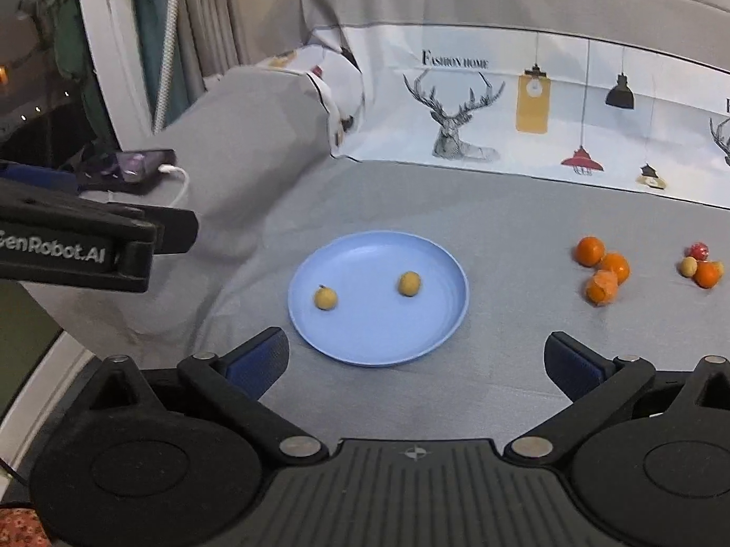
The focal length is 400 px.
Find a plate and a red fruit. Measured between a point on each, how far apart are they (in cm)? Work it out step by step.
Plate: at (375, 325), depth: about 41.5 cm
Red fruit: at (700, 252), depth: about 45.7 cm
Offset in the image plane: about 45.5 cm
Depth offset = 45.7 - 41.5 = 4.2 cm
Distance = sqrt(offset in the image plane^2 + depth offset^2) = sqrt(45.5^2 + 4.2^2) = 45.7 cm
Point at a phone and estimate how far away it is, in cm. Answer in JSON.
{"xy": [115, 171], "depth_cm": 35.9}
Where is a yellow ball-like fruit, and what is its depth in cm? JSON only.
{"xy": [411, 283], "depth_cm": 44.1}
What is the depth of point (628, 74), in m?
0.60
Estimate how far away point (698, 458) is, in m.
0.04
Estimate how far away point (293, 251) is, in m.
0.51
